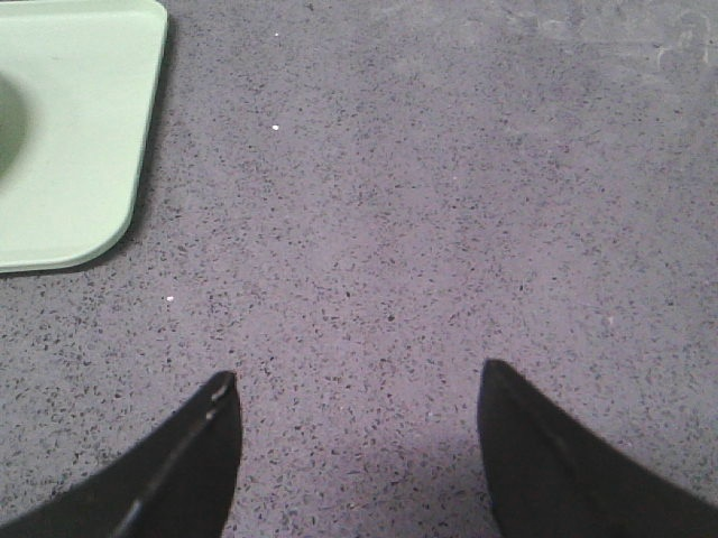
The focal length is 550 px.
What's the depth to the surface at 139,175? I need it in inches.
13 inches, roughly.

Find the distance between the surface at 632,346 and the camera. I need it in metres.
That's 0.28 metres.

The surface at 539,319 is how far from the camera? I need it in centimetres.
The camera is 29 centimetres from the surface at 539,319.

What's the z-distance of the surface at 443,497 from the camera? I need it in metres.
0.24 metres, roughly.

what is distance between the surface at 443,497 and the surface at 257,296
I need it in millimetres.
It comes to 136 millimetres.

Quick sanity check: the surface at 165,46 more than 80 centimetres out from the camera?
No.

